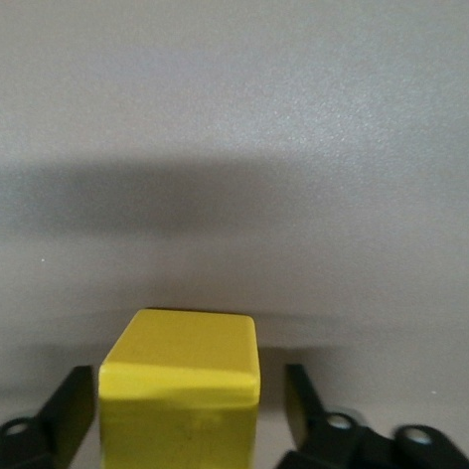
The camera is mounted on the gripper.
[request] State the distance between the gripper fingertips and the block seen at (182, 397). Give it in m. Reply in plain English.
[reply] Looks like 0.039 m.
